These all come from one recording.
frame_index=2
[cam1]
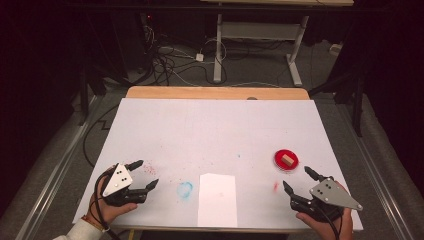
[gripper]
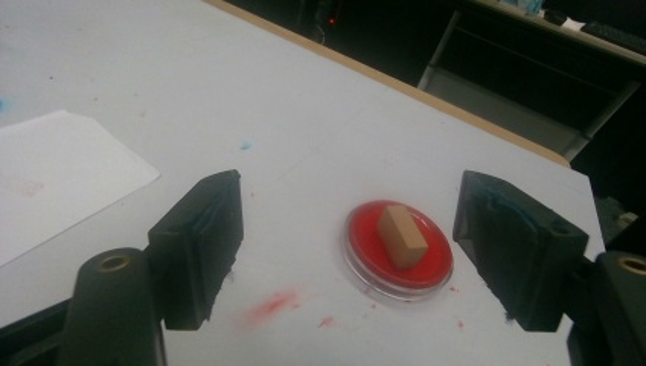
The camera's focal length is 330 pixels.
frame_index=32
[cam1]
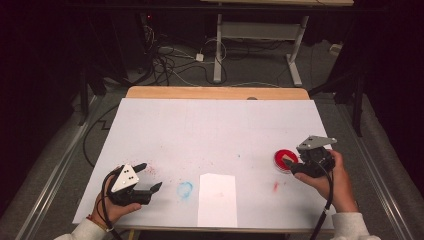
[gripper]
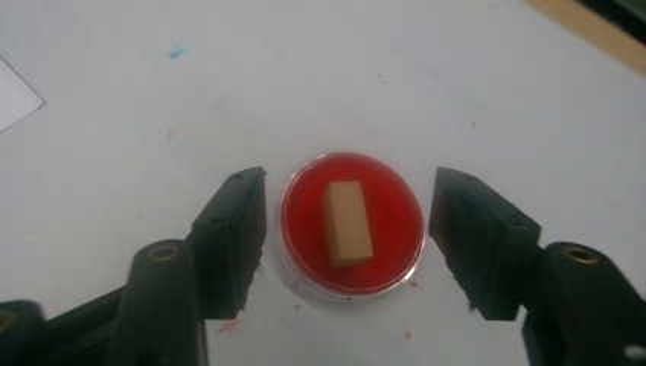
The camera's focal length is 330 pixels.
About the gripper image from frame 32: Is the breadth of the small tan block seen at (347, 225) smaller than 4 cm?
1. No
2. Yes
2
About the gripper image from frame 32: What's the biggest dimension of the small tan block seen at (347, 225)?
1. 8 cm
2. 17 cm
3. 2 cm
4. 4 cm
4
